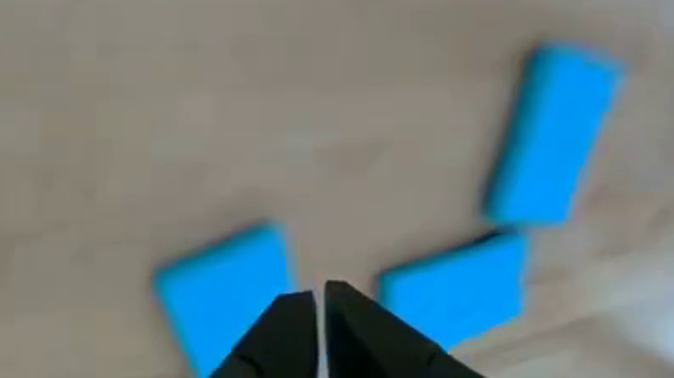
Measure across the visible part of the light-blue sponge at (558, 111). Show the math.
Actual span ≈ 11.0 cm
Edge pixels: (517, 223), (582, 49)
Span in pixels = sqrt((582 - 517)^2 + (223 - 49)^2) = 186 px
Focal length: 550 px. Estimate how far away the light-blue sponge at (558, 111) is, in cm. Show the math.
Distance from the camera = focal length * actual span / span in pixels = 550 * 11.0 / 186 = 32.5 cm
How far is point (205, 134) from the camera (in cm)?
24.8
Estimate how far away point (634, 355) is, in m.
0.51
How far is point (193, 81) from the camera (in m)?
0.24
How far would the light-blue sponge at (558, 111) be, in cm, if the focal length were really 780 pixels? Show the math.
Distance from the camera = focal length * actual span / span in pixels = 780 * 11.0 / 186 = 46.1 cm
